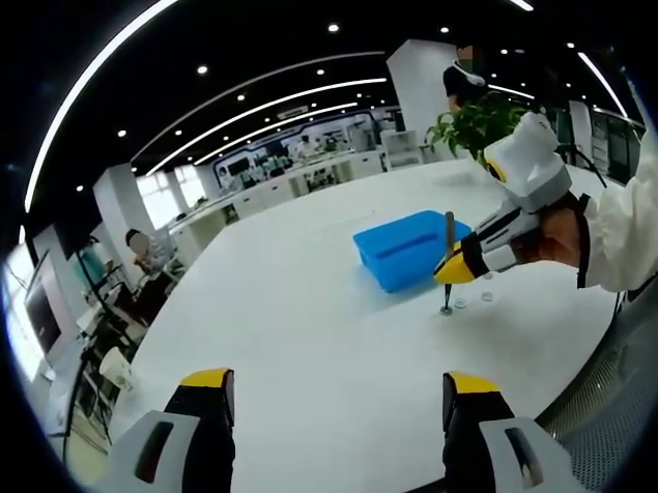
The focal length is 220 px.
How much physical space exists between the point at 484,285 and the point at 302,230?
1.638ft

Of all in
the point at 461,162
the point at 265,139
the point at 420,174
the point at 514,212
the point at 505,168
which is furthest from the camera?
the point at 265,139

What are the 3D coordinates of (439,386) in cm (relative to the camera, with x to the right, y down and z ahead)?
(10.4, 13.0, 15.5)

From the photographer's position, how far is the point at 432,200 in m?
0.57

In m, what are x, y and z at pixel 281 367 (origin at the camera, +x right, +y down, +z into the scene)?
(-0.061, 0.146, 0.235)

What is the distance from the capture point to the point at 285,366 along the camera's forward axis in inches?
9.24

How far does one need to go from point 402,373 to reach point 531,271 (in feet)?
0.83

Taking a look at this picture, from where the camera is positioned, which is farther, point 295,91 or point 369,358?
point 295,91

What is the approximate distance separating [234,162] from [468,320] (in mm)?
5973

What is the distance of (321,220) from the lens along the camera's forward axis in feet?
2.21

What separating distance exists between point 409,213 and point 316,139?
5163 mm

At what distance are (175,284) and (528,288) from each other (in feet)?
7.55

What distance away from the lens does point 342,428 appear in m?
0.15

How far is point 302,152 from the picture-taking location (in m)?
5.03

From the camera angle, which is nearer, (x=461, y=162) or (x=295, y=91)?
(x=461, y=162)

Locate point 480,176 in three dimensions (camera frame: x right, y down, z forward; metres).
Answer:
(0.587, -0.294, 0.684)

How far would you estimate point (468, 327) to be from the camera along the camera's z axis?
0.654 feet

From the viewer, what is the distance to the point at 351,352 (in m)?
0.23

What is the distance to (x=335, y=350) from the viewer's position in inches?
9.35

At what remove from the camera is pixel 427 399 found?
14.9 cm

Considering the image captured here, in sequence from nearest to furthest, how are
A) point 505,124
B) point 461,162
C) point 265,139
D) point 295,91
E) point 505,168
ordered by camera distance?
point 505,168 → point 505,124 → point 461,162 → point 295,91 → point 265,139

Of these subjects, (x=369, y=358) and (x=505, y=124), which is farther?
(x=505, y=124)

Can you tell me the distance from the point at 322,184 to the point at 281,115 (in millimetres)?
2382
